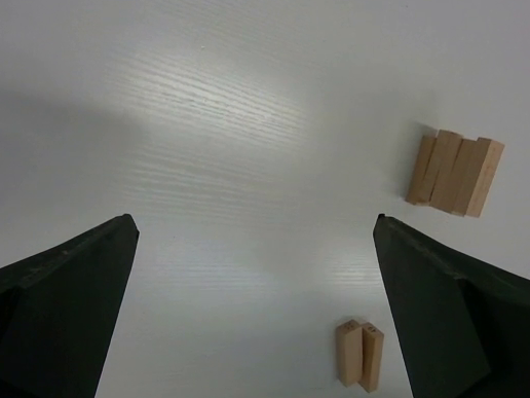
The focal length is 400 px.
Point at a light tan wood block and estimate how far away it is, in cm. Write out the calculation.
Location: (446, 137)
Edge pixels: (419, 197), (451, 132)
Size in the image = sqrt((451 - 419)**2 + (197 - 132)**2) = 72 px
Physical size ~ 7.3 cm
Distance = focal length * physical size / size in the image = 400 * 7.3 / 72 = 40.6 cm
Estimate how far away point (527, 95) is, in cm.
50.2
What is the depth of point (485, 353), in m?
0.074
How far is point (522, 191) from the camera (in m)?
0.554
